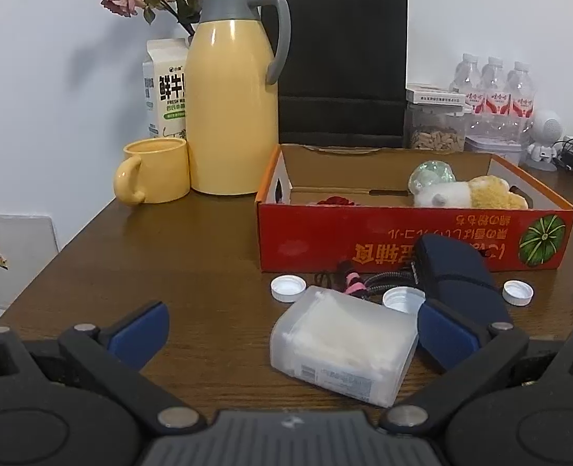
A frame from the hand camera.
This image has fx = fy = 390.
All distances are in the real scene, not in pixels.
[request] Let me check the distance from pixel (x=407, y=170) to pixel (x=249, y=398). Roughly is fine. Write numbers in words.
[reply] Forty-two centimetres.
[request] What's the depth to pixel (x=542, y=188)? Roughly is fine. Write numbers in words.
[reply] Thirty-nine centimetres.
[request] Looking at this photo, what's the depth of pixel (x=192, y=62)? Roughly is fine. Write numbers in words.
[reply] Fifty centimetres.
